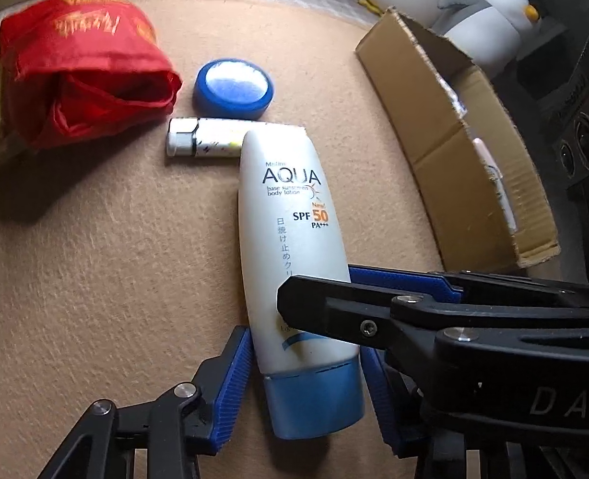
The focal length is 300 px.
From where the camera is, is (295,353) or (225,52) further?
(225,52)

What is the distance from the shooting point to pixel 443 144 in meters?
0.200

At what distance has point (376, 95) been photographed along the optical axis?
25.0 centimetres

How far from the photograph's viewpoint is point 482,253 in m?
0.183

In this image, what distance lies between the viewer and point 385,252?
188 millimetres

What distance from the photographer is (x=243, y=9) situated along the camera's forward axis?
0.214 meters

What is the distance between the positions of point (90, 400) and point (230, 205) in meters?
0.118

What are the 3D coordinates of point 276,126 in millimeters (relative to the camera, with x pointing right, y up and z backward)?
(-9, 59, -146)

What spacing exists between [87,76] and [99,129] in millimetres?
27

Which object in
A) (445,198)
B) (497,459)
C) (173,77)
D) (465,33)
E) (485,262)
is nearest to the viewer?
(497,459)

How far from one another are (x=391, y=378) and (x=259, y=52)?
23.3 centimetres

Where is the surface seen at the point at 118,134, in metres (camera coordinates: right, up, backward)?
(-0.096, 0.058, -0.132)

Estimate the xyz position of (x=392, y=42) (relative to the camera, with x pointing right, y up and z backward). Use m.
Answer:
(0.088, 0.185, -0.218)

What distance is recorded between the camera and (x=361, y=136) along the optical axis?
21.6 centimetres

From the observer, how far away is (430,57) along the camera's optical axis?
0.926 ft

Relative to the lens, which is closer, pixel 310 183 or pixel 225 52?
pixel 310 183

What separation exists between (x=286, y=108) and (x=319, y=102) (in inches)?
1.32

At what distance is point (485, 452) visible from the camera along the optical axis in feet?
0.162

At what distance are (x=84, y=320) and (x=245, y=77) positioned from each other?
0.163m

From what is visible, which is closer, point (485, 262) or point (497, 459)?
point (497, 459)

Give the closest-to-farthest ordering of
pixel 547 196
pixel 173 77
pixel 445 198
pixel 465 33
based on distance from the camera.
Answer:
pixel 173 77
pixel 445 198
pixel 465 33
pixel 547 196

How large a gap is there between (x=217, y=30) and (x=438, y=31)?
33.2cm

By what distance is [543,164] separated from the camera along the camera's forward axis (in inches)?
23.41
